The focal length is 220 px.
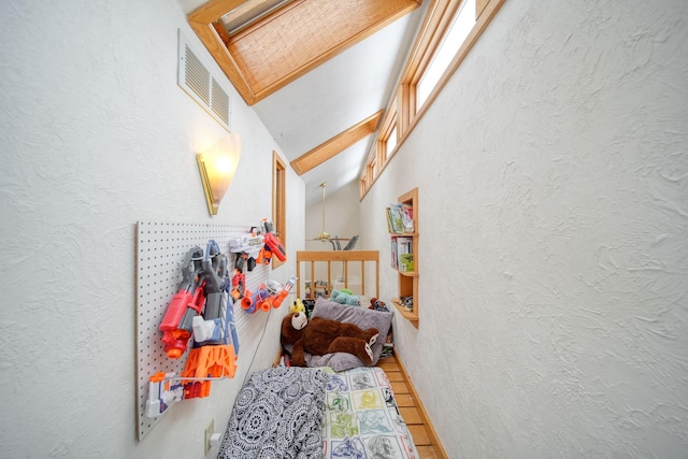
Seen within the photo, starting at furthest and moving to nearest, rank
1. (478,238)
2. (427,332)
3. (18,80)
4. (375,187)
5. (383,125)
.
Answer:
(375,187), (383,125), (427,332), (478,238), (18,80)

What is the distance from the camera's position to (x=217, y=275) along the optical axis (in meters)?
0.75

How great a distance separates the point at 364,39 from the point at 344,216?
4.04 meters

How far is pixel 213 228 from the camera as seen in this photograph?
869mm

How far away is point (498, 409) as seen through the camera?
688 millimetres

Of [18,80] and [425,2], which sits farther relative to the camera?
[425,2]

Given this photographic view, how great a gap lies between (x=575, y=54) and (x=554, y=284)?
0.48 metres

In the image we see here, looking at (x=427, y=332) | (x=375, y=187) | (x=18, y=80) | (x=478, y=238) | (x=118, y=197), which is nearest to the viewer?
(x=18, y=80)

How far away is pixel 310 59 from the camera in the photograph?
118 cm

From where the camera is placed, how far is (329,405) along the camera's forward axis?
1.43 m

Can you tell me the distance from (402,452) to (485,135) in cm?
151

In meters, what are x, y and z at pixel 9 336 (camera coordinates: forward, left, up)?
(0.32, 0.48, -0.15)

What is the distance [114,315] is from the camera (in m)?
0.48

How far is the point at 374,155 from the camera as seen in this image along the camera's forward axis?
127 inches

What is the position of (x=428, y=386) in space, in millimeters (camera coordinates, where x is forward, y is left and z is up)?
(1262, -480, -893)

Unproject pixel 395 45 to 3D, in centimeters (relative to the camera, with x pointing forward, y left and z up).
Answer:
(152, -35, 126)

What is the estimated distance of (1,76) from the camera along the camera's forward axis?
32cm

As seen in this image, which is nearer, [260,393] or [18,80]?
[18,80]

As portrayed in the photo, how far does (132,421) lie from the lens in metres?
0.52

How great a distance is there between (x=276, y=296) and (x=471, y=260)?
1116 mm

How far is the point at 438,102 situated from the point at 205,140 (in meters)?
1.07

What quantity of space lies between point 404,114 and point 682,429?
72.2 inches
